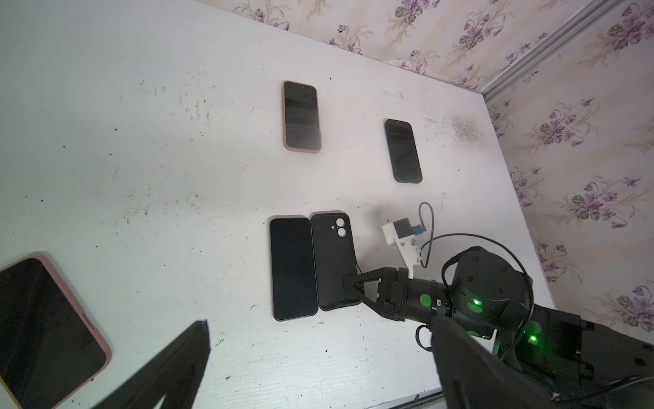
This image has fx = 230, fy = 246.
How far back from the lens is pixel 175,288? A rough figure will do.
Approx. 31cm.
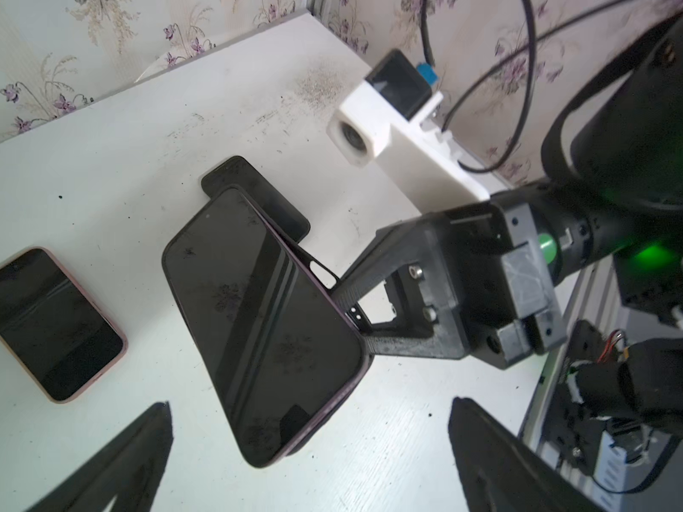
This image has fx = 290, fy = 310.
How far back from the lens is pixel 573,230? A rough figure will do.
Approx. 16cm.
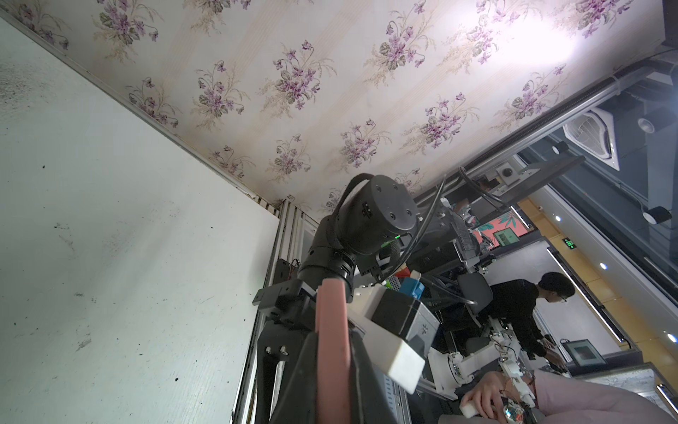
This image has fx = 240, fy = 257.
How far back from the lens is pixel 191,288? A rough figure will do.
Approx. 44cm.
